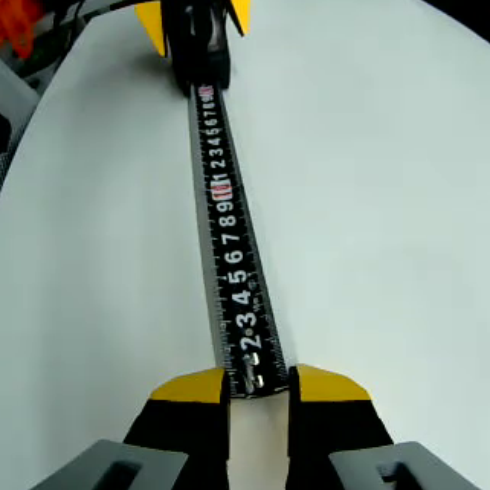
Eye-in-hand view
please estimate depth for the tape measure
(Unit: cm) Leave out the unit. 13
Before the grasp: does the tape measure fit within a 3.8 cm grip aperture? Yep.
